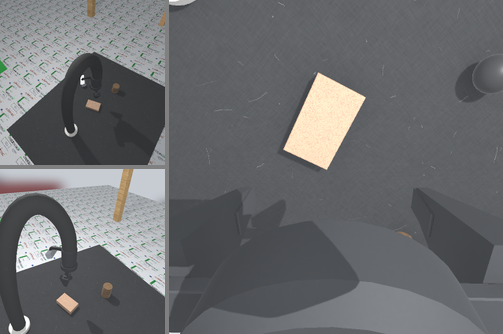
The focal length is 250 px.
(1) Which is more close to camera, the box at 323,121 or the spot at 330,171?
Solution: the box at 323,121
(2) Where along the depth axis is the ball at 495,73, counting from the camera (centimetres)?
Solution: 27.4 centimetres
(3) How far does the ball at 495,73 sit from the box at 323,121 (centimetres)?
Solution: 19.3 centimetres
